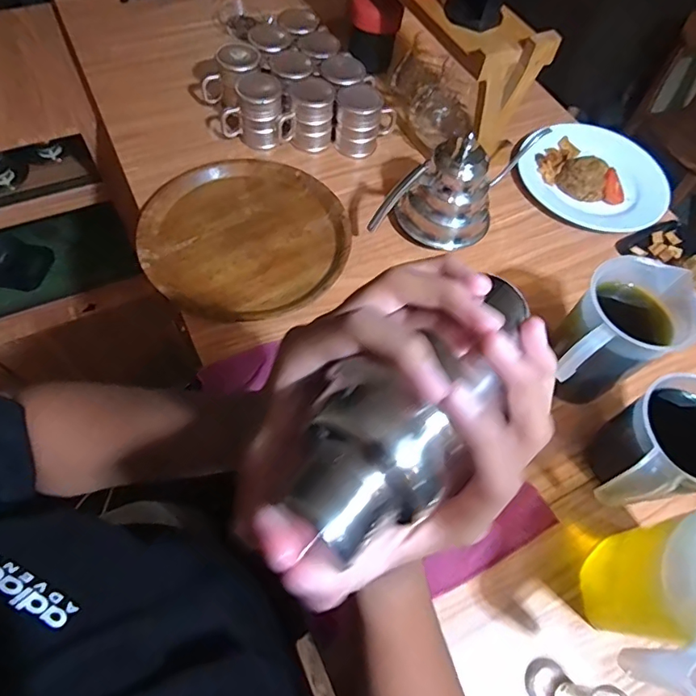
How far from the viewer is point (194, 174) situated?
0.740m

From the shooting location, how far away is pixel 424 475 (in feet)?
0.663

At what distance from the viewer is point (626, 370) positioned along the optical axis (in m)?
0.554

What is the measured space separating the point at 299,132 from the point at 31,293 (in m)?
0.821

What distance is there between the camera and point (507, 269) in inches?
28.11

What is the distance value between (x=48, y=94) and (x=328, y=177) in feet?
1.699

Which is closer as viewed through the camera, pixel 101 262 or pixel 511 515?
pixel 511 515

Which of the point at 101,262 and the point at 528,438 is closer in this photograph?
the point at 528,438

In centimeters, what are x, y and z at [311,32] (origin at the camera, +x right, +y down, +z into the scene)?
(-6.3, -54.3, 83.4)

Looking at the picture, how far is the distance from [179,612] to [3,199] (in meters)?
0.943

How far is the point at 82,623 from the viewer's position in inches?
9.17

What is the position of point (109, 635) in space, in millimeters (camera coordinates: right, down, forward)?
(-118, 141, 239)

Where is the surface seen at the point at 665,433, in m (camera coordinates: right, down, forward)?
(0.408, 0.110, 0.621)

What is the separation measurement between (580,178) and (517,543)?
586 mm

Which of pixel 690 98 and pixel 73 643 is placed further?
pixel 690 98

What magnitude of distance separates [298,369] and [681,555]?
1.223ft

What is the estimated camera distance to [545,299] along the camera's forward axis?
2.258ft

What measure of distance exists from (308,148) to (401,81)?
21.9cm

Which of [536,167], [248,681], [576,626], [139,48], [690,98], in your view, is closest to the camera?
[248,681]

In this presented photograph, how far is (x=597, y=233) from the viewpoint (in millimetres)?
777

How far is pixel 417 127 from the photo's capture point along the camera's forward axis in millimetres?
796

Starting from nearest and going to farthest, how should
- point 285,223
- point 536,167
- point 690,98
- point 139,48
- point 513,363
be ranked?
point 513,363 → point 285,223 → point 536,167 → point 139,48 → point 690,98

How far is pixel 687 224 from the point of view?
2223 millimetres
